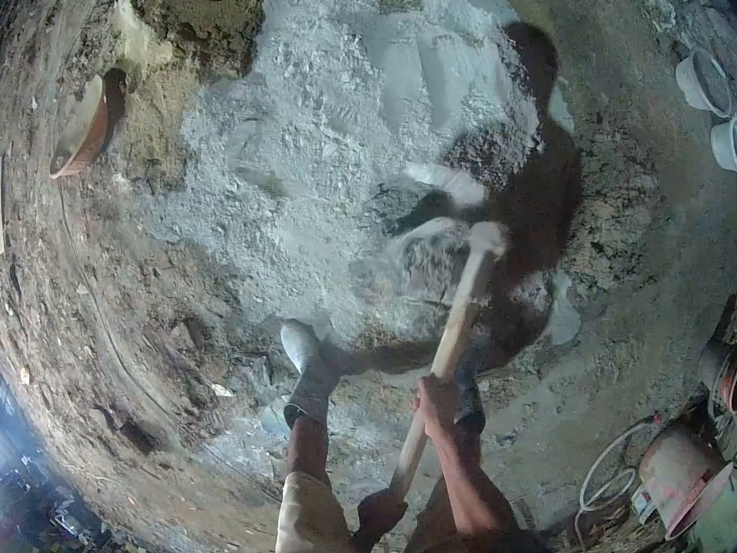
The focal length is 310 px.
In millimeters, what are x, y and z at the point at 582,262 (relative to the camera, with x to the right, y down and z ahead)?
(669, -46, 796)

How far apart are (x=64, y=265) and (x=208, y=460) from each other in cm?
111.7

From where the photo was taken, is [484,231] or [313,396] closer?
[484,231]

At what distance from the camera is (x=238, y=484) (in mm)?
1092

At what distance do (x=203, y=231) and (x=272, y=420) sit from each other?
2.282 ft

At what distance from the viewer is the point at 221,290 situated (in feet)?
2.863

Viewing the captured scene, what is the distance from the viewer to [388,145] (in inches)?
24.23

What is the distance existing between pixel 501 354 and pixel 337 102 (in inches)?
32.89

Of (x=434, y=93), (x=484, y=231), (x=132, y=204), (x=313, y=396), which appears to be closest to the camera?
(x=484, y=231)

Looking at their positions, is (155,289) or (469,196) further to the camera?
(155,289)

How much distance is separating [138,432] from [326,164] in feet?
4.871

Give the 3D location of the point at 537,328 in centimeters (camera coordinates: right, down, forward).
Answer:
(54.0, 16.2, 87.0)

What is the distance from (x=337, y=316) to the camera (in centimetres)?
83.6

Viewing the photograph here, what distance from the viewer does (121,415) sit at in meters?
1.020

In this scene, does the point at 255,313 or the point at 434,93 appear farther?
the point at 255,313

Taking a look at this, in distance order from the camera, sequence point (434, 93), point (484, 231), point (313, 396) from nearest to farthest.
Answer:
point (484, 231)
point (434, 93)
point (313, 396)

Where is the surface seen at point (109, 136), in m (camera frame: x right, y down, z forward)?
(-0.932, -0.527, 0.745)

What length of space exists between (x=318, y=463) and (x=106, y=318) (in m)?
1.046

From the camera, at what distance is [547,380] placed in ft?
2.985

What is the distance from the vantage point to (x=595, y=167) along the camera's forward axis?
27.67 inches

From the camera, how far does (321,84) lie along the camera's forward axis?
60.4 centimetres

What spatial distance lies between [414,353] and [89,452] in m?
2.169

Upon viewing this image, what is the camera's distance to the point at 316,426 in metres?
0.674
